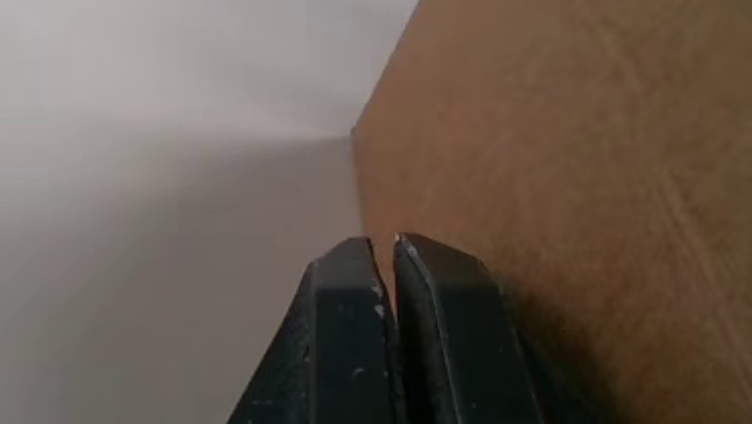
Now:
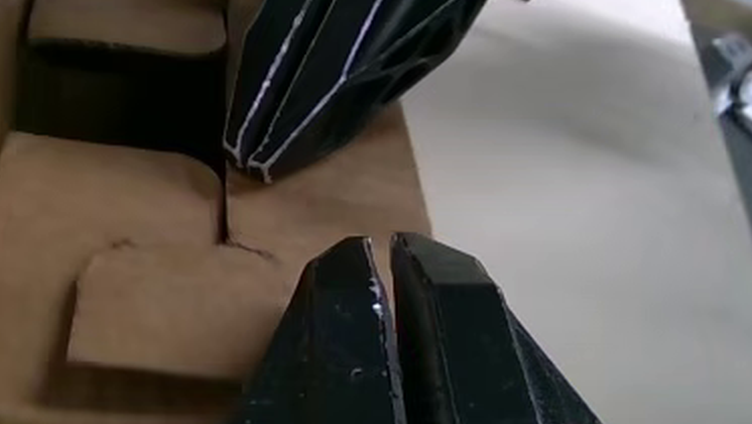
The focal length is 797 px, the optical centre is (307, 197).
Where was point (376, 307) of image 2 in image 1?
on the gripper
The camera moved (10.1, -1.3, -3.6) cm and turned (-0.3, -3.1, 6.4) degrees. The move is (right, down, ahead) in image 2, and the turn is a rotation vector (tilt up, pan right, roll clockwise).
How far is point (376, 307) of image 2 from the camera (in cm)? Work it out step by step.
Same point in image 1: it moves with the camera, so can't triangulate
Estimated depth: about 7.4 cm
